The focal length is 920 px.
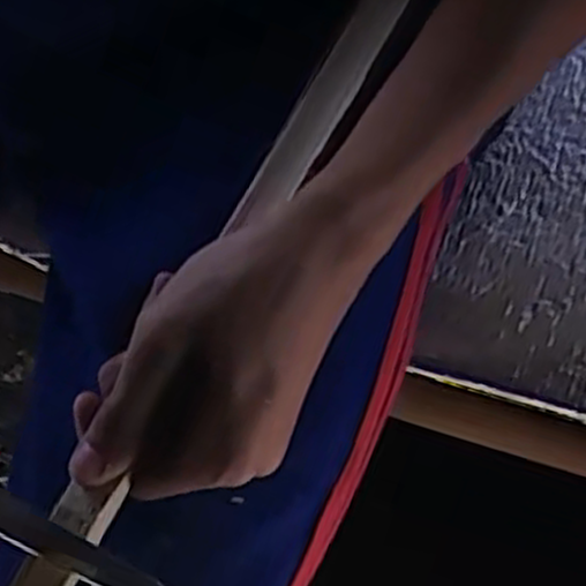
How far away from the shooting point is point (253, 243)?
1.007ft

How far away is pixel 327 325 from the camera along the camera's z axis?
1.062 ft

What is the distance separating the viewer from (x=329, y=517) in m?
0.37

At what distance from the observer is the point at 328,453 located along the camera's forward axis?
14.34 inches

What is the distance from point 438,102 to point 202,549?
181 mm

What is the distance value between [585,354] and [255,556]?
0.22 meters

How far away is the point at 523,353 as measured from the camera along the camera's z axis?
1.586 feet

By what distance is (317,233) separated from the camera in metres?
0.30

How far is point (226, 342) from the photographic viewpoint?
0.30 meters

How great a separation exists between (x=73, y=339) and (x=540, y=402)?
0.24m

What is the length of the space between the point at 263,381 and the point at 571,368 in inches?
9.08

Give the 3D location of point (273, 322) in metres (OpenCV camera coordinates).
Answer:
(-0.007, 0.010, 0.301)

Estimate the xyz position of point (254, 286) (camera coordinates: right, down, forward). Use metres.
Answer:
(-0.013, -0.002, 0.301)

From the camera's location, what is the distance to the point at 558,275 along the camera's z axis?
50.0cm

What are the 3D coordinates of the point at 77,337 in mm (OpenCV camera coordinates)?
(-91, 19, 382)

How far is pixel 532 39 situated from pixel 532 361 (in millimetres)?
188

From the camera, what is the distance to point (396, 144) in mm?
322

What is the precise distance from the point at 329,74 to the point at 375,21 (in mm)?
27
